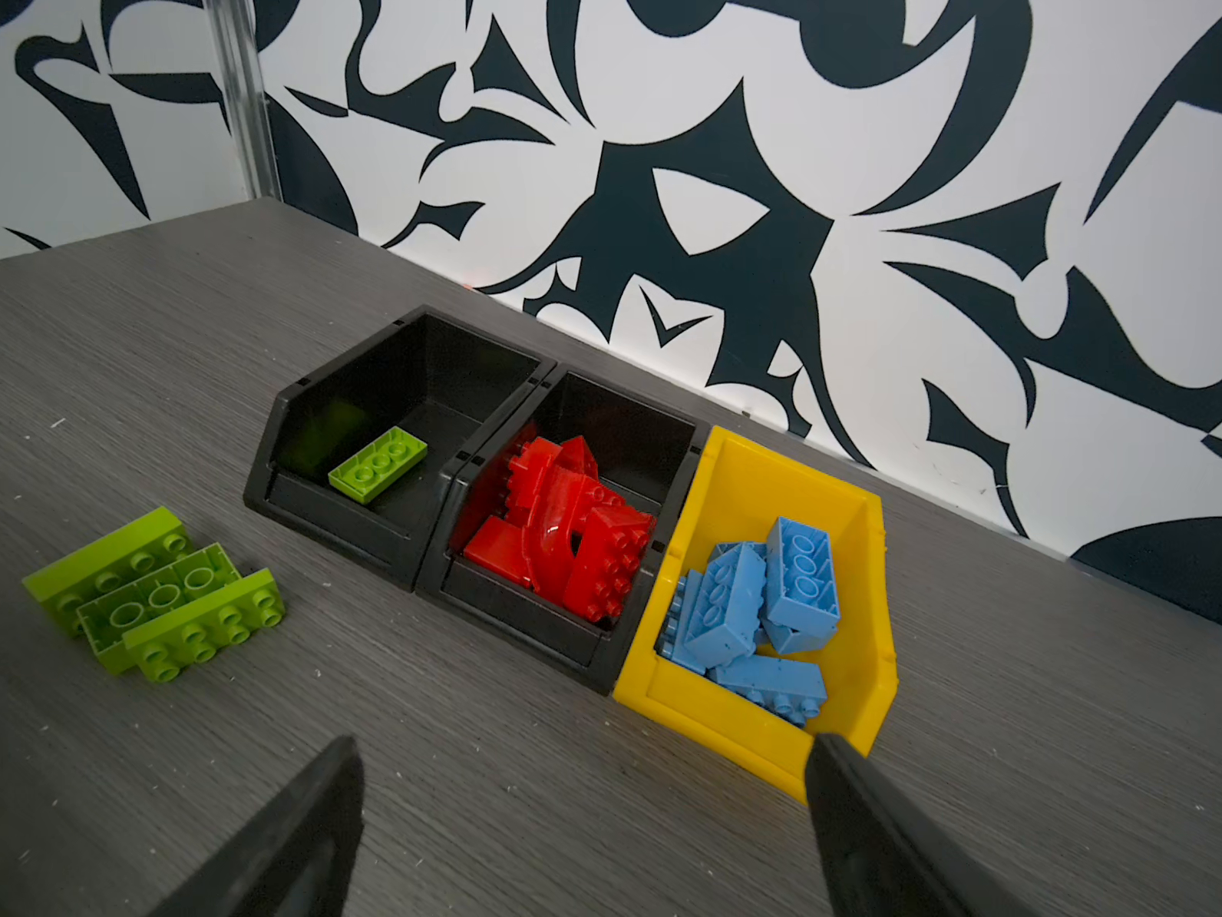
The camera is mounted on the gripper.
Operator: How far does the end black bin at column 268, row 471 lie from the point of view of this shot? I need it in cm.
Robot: The camera is 30.8 cm from the end black bin at column 268, row 471.
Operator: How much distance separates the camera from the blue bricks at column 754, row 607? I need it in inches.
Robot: About 10.8 in from the camera.
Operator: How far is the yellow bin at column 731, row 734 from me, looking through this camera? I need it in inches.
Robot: That's 10.0 in.
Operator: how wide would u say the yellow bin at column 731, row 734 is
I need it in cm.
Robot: I'd estimate 12.1 cm.
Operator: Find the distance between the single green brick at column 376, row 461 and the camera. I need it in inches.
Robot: 14.5 in, roughly.
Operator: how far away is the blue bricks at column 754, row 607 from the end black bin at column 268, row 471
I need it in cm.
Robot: Roughly 29.0 cm in a straight line.
